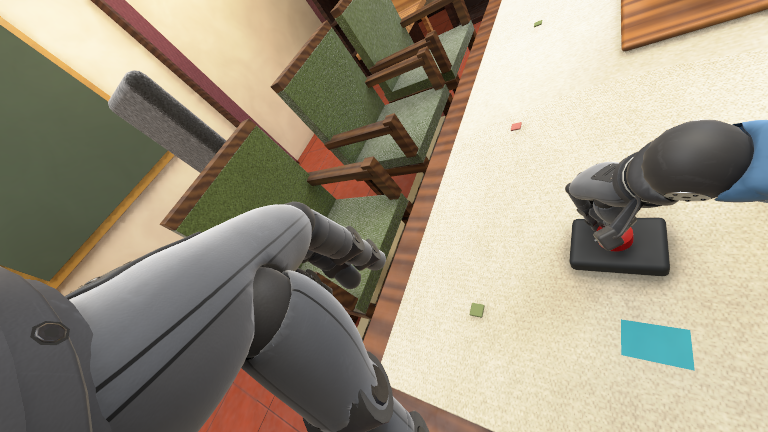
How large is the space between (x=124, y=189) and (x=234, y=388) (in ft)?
5.668

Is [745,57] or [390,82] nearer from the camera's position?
[745,57]

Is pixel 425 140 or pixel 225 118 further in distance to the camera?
pixel 225 118

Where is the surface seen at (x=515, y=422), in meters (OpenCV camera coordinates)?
(0.186, 0.293, 0.424)

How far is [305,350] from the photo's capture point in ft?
0.264

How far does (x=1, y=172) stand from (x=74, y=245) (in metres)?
0.575

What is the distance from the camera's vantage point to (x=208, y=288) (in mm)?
65

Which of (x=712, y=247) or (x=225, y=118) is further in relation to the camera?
(x=225, y=118)

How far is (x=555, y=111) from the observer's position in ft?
2.351

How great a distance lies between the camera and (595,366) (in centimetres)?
41.1

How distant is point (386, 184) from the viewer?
1230 millimetres

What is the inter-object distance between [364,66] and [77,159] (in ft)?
8.900

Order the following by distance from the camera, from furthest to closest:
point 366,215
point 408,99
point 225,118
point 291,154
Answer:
point 291,154 → point 225,118 → point 408,99 → point 366,215

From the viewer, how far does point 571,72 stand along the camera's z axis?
0.762 meters

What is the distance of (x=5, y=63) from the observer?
189.6 cm

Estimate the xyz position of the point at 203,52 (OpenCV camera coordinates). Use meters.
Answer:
(-1.707, -1.546, 2.832)

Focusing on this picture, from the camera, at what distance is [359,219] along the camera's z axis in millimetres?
1365

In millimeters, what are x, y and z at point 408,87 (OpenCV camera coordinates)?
(155, -814, 1897)

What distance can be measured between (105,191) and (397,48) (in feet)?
7.810

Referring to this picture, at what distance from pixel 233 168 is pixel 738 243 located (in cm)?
133.9

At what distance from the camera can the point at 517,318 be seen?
1.644 ft

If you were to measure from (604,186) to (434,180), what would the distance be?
1.556 feet

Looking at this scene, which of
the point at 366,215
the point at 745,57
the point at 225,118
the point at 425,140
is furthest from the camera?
the point at 225,118
